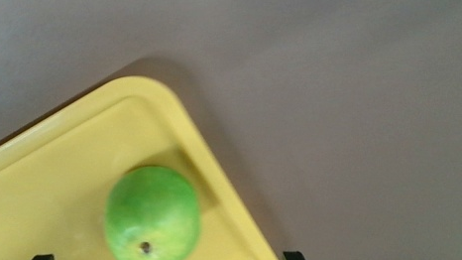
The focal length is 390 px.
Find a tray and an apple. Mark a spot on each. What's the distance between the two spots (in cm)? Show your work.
Tray: pixel (199, 143), depth ≈ 29.5 cm
Apple: pixel (153, 217), depth ≈ 27.9 cm
Difference in the image plane ≈ 6.3 cm
Depth difference = 29.5 - 27.9 = 1.6 cm
Straight-line distance = √(difference in the image plane² + depth difference²) = √(6.3² + 1.6²) = 6.5 cm
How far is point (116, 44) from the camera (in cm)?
29.0
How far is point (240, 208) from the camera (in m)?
0.32
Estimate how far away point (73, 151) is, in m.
0.32
